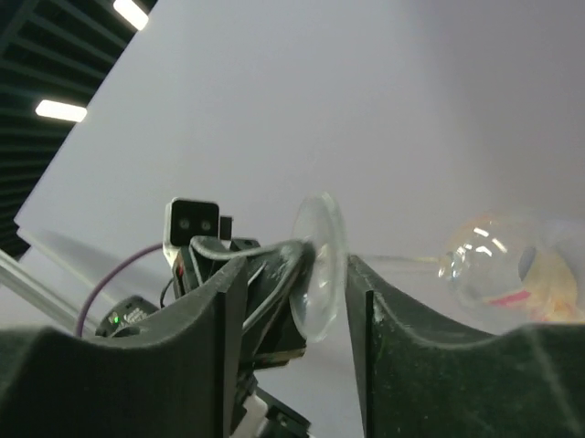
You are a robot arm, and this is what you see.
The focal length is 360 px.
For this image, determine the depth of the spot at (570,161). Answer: approx. 24.8 inches
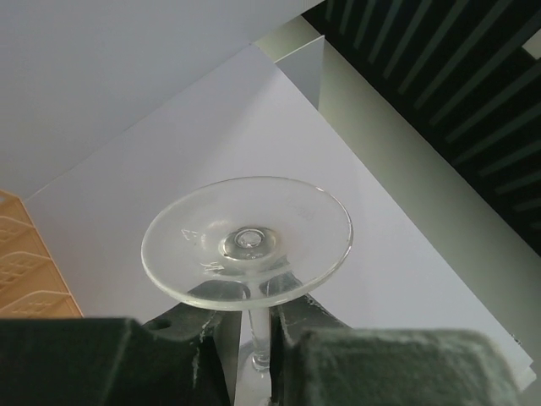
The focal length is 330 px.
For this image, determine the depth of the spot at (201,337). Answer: approx. 2.5 inches
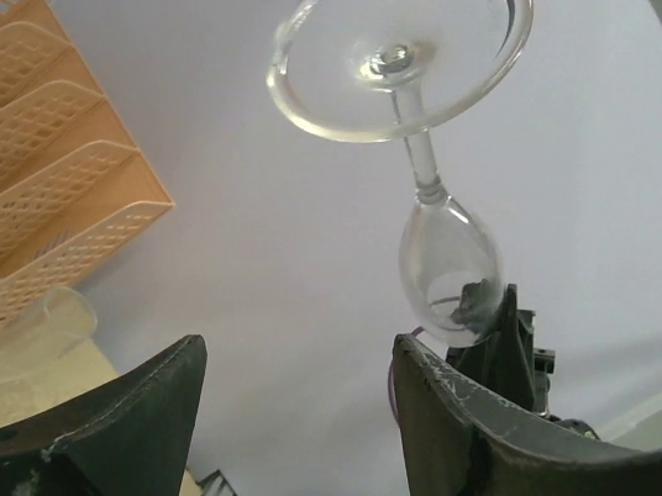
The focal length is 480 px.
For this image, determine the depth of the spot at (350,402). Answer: approx. 28.9 inches
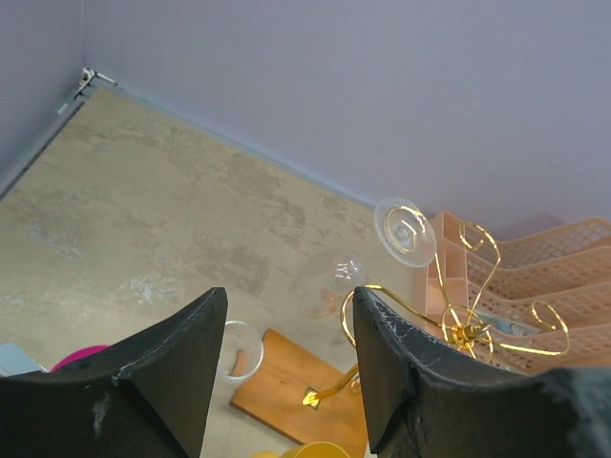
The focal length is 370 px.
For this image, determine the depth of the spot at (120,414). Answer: approx. 2.4 inches
